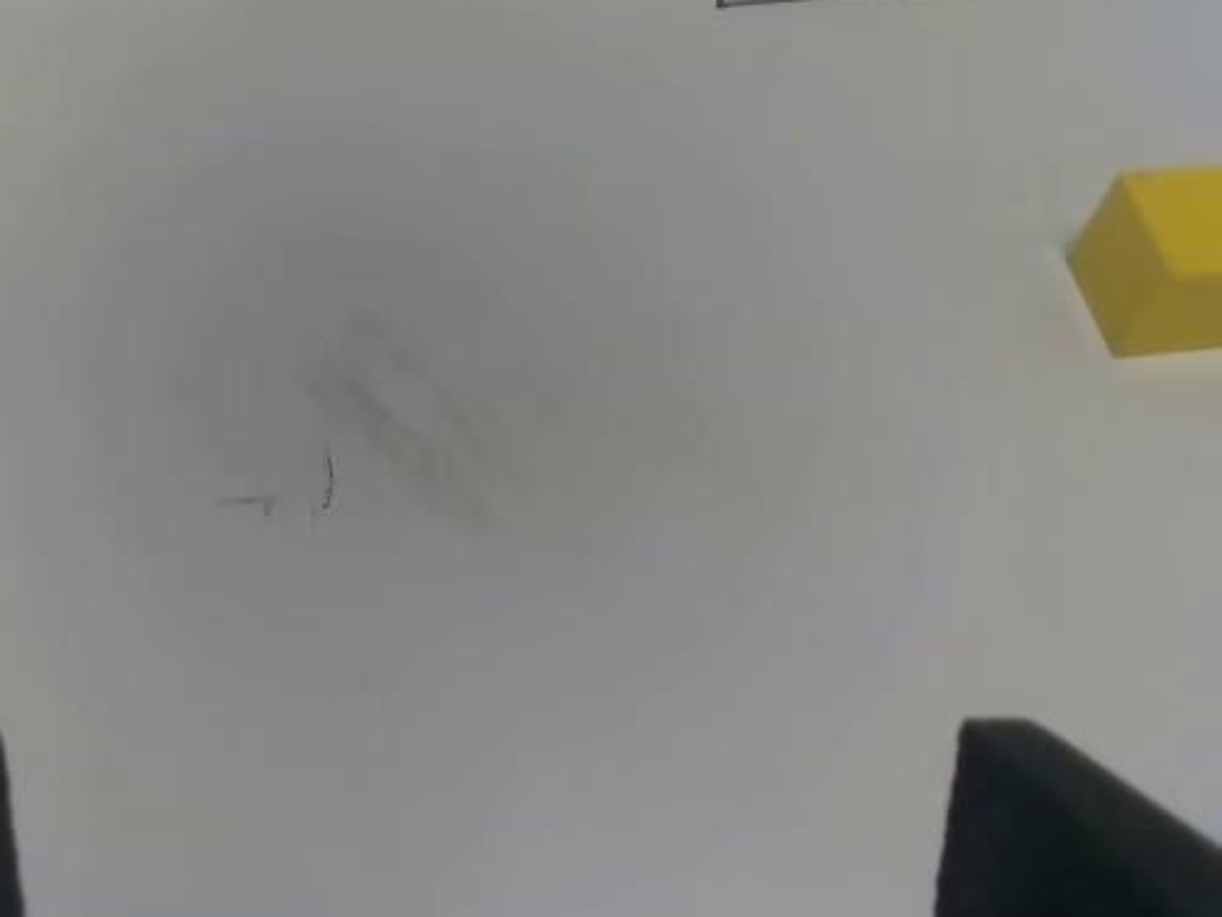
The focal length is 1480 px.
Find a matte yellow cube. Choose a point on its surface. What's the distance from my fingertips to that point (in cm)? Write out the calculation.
Where the fingertips would meet: pixel (493, 769), depth ≈ 12.4 cm
Matte yellow cube: pixel (1149, 253), depth ≈ 42.0 cm
Forward = object depth − fingertip depth = 42.0 − 12.4 = 29.6 cm
Right of the fingertips ≈ 19.2 cm
Down from the fingertips ≈ -7.4 cm
Distance = √(forward² + right² + down²) = √(29.6² + 19.2² + (-7.4)²) = 36.0 cm
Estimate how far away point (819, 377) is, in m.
0.43
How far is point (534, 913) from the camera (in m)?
0.34
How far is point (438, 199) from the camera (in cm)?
46.1
